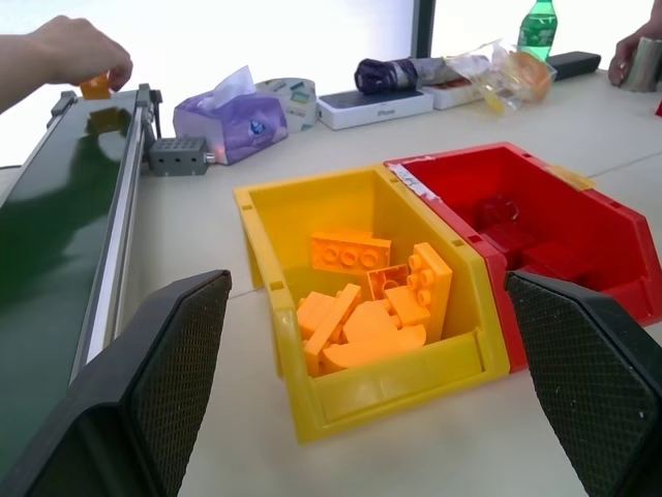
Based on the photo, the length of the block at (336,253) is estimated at 2.4 inches.
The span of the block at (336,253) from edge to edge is 1.2 inches.
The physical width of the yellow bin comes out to 4.4 inches.
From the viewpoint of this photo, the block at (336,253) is 12.4 inches away.
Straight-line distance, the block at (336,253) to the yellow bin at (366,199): 1.9 inches.
